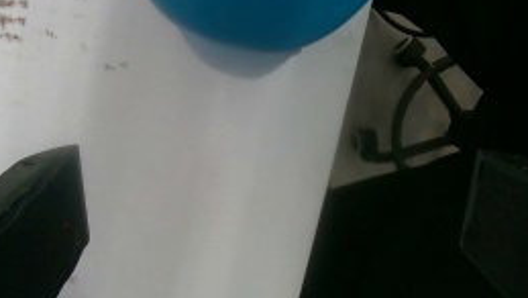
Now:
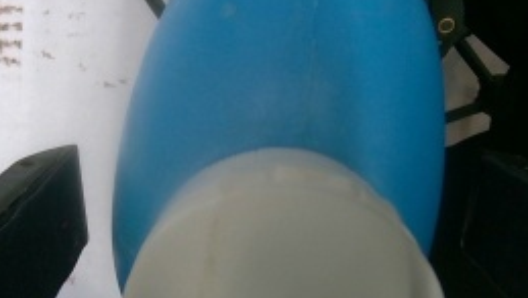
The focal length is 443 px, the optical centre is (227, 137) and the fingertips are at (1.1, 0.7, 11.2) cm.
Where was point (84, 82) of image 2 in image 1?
[85, 63]
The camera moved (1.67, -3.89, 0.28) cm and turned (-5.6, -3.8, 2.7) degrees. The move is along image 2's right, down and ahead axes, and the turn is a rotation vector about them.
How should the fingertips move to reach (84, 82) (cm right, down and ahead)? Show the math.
In image 1: (85, 63)
Lens distortion: small
With the camera's turn undone = (85, 63) rotated by (5.6, 3.8, -2.7) degrees = (110, 26)
Shift in y = 26 - 82 = -56 px
Pixels from centre = 26 - 137 = -111 px
Depth = (focal length × move down - pixels from centre × move ahead) / shift = (443 × (-3.89) - (-111) × 0.28) / (-56) = (-1723.27 - (-31.08)) / (-56) = -1692.19 / (-56) = 30.2 cm
Right of the camera = (x - centre x) × depth / focal length = (84 - 227) × 30.2 / 443 = -9.7 cm
Down from the camera = (y - centre y) × depth / focal length = (82 - 137) × 30.2 / 443 = -3.7 cm
From the fingertips = (right, down, depth) - fingertips = (-9.7, -3.7, 30.2) - (1.1, 0.7, 11.2) = (-10.8, -4.4, 19.0) cm
Between the fingers? no
